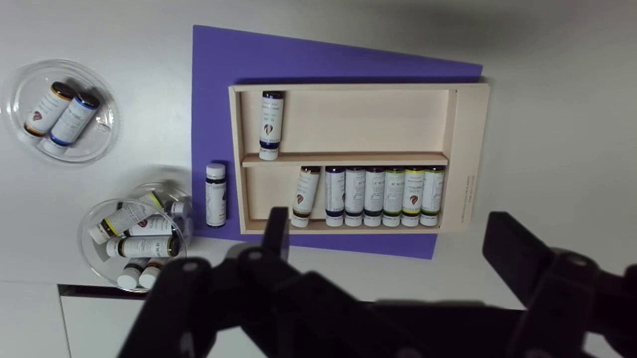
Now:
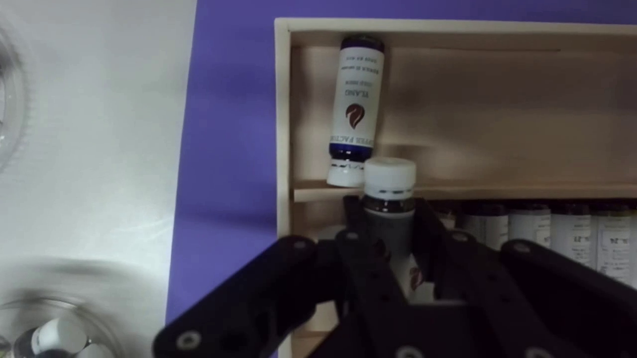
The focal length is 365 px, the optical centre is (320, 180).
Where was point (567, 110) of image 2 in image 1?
[383, 118]
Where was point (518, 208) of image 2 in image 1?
[349, 169]
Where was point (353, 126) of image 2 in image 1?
[267, 134]
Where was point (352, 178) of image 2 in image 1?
[270, 156]
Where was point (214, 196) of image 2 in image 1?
[209, 160]
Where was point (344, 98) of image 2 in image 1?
[263, 121]
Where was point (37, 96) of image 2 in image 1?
[122, 114]
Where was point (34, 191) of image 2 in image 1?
[127, 157]
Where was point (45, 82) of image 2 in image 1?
[125, 108]
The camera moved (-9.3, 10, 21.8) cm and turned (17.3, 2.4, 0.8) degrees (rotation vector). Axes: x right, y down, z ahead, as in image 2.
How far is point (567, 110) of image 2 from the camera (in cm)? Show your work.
In image 1: (383, 118)
Lens distortion: small
With the camera's turn undone = (383, 118) rotated by (-17.3, -2.4, -0.8) degrees = (367, 228)
Parallax in x = 367 - 567 = -200 px
Pixels from centre = 367 - 320 = 47 px
Depth = (focal length * move right - pixels from centre * move ahead) / parallax = (365 * (-9.3) - 47 * 21.8) / (-200) = (-3394.5 - 1024.6) / (-200) = -4419.1 / (-200) = 22.1 cm
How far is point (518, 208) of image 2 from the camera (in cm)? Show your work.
In image 1: (349, 169)
Lens distortion: small
With the camera's turn undone = (349, 169) rotated by (-17.3, -2.4, -0.8) degrees = (335, 281)
Parallax in x = 335 - 518 = -183 px
Pixels from centre = 335 - 320 = 15 px
Depth = (focal length * move right - pixels from centre * move ahead) / parallax = (365 * (-9.3) - 15 * 21.8) / (-183) = (-3394.5 - 327) / (-183) = -3721.5 / (-183) = 20.3 cm
